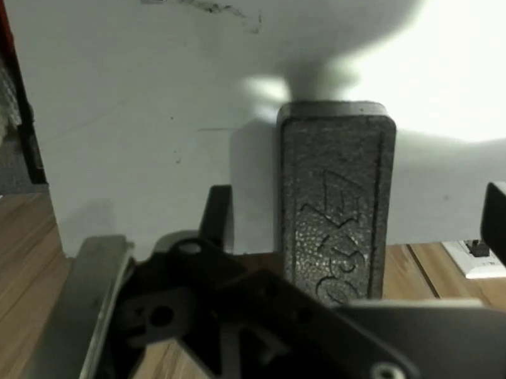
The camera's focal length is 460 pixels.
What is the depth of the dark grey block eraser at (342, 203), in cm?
21.7
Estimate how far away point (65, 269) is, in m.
0.753
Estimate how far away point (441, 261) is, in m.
0.713
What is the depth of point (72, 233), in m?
0.248
